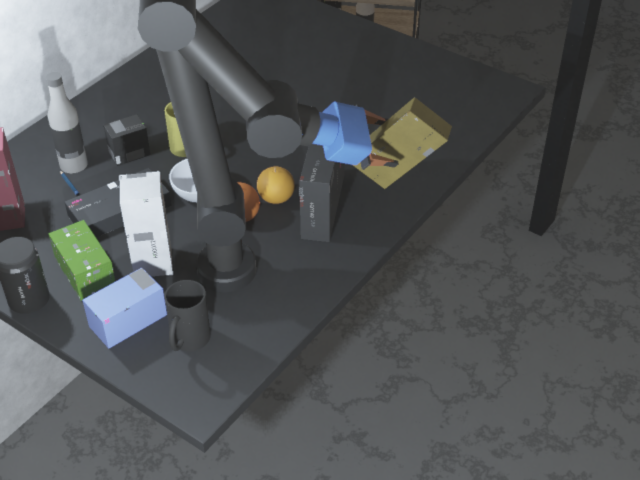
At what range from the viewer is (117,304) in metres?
1.800

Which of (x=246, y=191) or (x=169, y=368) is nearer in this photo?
(x=169, y=368)

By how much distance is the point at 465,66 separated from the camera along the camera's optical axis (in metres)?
2.453

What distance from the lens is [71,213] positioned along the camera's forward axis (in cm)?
203.6

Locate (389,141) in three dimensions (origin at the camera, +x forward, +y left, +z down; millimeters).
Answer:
(1756, -121, -171)

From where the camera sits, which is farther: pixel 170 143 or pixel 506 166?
pixel 506 166

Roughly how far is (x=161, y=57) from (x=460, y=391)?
1601 millimetres

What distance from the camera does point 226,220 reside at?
1801 mm

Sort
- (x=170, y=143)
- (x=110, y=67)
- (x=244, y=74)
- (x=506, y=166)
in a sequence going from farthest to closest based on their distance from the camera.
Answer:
(x=506, y=166) → (x=110, y=67) → (x=170, y=143) → (x=244, y=74)

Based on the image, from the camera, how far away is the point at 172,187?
213.9cm

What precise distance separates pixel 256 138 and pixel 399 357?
58.19 inches

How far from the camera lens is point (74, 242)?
192.0cm

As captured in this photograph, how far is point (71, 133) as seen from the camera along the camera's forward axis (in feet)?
6.907

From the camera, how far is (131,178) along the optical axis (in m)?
1.853

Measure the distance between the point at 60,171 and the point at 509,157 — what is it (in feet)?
6.223

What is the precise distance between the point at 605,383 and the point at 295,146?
1.620 metres

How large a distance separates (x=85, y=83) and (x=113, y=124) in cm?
31.1

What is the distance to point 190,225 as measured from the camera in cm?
205.4

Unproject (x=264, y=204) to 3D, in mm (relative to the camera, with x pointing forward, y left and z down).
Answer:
(2099, 115, -74)

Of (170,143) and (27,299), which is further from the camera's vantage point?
(170,143)

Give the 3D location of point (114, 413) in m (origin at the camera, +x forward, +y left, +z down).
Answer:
(2.812, 0.572, 0.483)

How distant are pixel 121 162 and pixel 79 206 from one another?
0.189 meters

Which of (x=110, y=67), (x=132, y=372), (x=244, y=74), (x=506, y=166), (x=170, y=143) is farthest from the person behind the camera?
(x=506, y=166)
